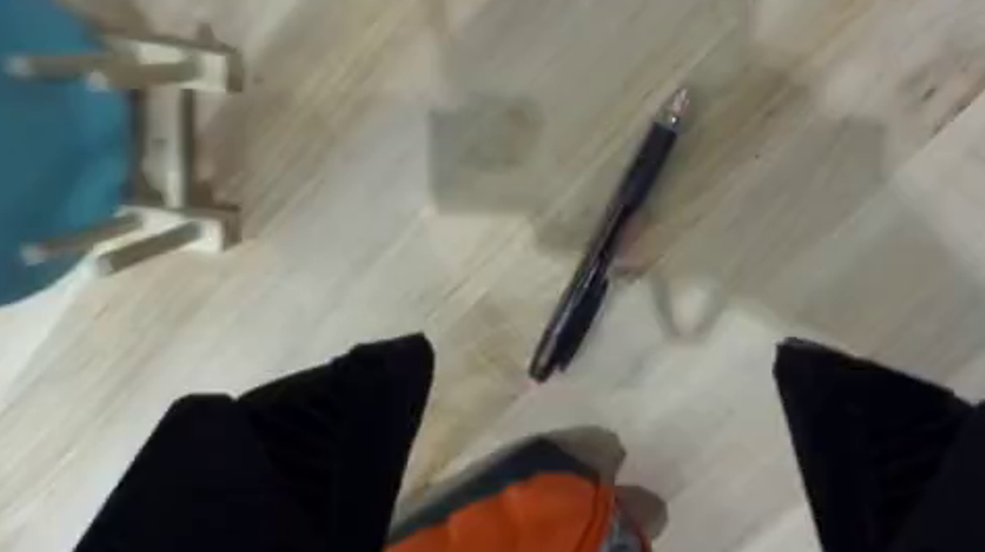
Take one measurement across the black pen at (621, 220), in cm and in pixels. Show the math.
Real size ≈ 14.4 cm
Opposite edges: (541, 381), (686, 91)
Apparent size = √((686 − 541)² + (381 − 91)²) = 324 px
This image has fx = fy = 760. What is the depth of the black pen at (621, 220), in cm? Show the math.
Distance = focal length × real size / apparent size = 760 × 14.4 / 324 = 33.8 cm
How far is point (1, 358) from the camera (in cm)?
36.7
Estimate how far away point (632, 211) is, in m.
0.322
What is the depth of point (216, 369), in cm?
36.3
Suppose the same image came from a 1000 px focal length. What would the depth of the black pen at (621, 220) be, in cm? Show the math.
Distance = focal length × real size / apparent size = 1000 × 14.4 / 324 = 44.4 cm
